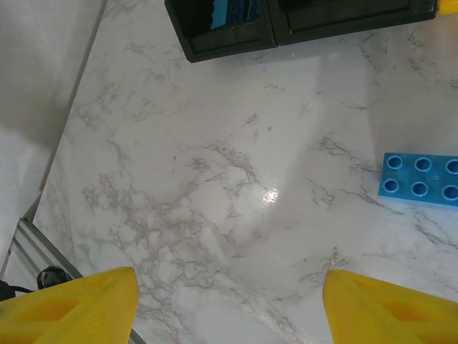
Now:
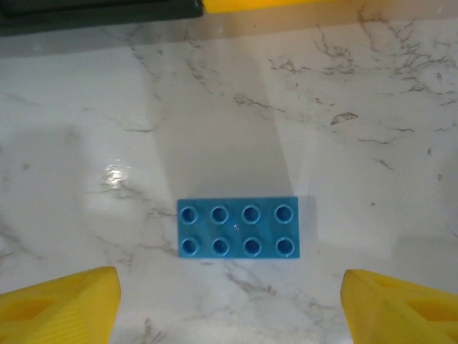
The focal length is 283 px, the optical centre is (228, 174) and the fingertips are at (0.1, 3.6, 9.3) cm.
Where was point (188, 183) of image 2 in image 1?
[392, 147]
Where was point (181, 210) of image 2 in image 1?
[388, 158]
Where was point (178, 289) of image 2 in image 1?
[367, 228]
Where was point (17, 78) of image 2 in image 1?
[275, 74]
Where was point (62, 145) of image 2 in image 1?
[297, 116]
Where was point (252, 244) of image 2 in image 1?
[451, 191]
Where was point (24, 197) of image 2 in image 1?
[264, 148]
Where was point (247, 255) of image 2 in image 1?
[444, 199]
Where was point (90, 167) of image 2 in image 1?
[314, 131]
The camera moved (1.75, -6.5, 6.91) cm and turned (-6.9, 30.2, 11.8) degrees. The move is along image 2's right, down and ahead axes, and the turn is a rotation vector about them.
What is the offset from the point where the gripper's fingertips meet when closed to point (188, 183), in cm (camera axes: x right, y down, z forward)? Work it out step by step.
Same point in image 1: (392, 147)
Lens distortion: small
With the camera's turn undone = (392, 147) rotated by (6.9, -30.2, -11.8) degrees = (219, 102)
Shift in y = 102 - 183 = -81 px
Pixels from centre = 102 - 174 = -72 px
Depth = (focal length * move down - pixels from centre * move ahead) / shift = (283 * (-6.5) - (-72) * 6.91) / (-81) = (-1839.5 - (-497.52)) / (-81) = -1341.98 / (-81) = 16.6 cm
Right of the camera = (x - centre x) * depth / focal length = (188 - 228) * 16.6 / 283 = -2.3 cm
Down from the camera = (y - centre y) * depth / focal length = (183 - 174) * 16.6 / 283 = 0.5 cm
Offset = (right, down, depth) - fingertips = (-2.3, 0.5, 16.6) - (0.1, 3.6, 9.3) = (-2.4, -3.1, 7.3) cm
Between the fingers? no
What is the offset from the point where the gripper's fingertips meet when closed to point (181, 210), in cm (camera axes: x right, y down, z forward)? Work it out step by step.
Same point in image 1: (388, 158)
Lens distortion: small
With the camera's turn undone = (388, 158) rotated by (6.9, -30.2, -11.8) degrees = (217, 113)
Shift in y = 113 - 210 = -97 px
Pixels from centre = 113 - 174 = -61 px
Depth = (focal length * move down - pixels from centre * move ahead) / shift = (283 * (-6.5) - (-61) * 6.91) / (-97) = (-1839.5 - (-421.51)) / (-97) = -1417.99 / (-97) = 14.6 cm
Right of the camera = (x - centre x) * depth / focal length = (181 - 228) * 14.6 / 283 = -2.4 cm
Down from the camera = (y - centre y) * depth / focal length = (210 - 174) * 14.6 / 283 = 1.9 cm
Offset = (right, down, depth) - fingertips = (-2.4, 1.9, 14.6) - (0.1, 3.6, 9.3) = (-2.5, -1.7, 5.3) cm
Between the fingers? no
